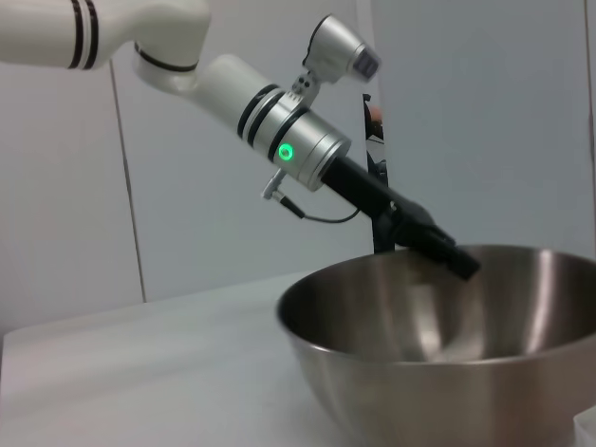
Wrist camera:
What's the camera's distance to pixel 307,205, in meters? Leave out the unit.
0.966

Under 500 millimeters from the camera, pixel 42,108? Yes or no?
no

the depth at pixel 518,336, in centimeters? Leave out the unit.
48.1

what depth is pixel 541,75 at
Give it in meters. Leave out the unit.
0.676

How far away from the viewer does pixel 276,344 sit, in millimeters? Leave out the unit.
649

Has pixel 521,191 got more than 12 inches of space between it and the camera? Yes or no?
yes

